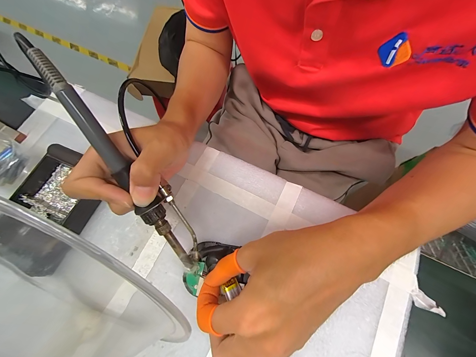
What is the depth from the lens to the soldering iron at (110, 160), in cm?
17.3
